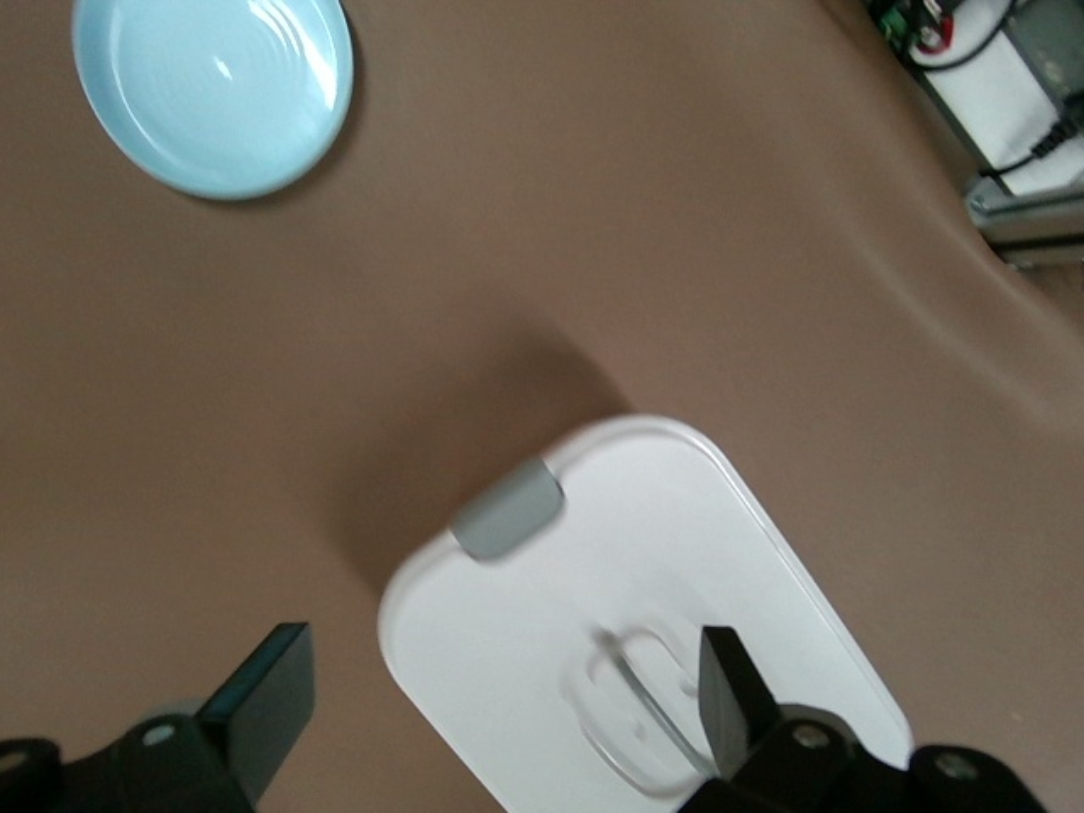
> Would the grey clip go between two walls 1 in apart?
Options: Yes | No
No
